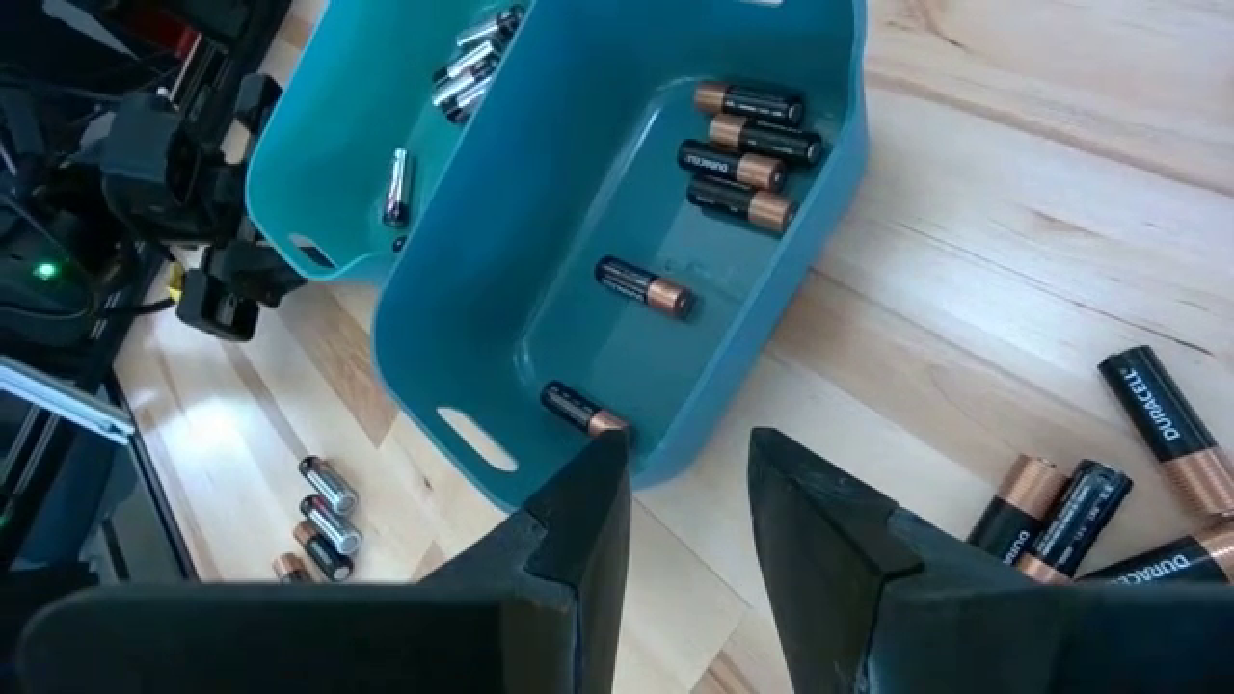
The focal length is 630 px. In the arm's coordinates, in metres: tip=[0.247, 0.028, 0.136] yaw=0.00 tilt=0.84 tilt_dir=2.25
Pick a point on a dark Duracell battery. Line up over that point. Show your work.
Dark Duracell battery: pixel (1192, 459)
Where the gripper would land: (883, 493)
Gap right in the picture ~ 0.083 m
Gap up in the picture ~ 0.007 m
Picture right, in the arm's axes = (cos(yaw), sin(yaw)) = (cos(0.00), sin(0.00)) = (1.000, 0.000)
Picture up, in the arm's axes = (-sin(yaw), cos(yaw)) = (0.000, 1.000)
Move = gap right * picture right + gap up * picture up = 0.083 * (1.000, 0.000) + 0.007 * (0.000, 1.000) = (0.083, 0.007) m
Goal = tip + move = (0.247, 0.028) + (0.083, 0.007) = (0.330, 0.035) m
Distance to move = sqrt(0.083**2 + 0.007**2) = 0.083 m
Lined up already (within 0.02 m)? 0.083 >= 0.02, so no
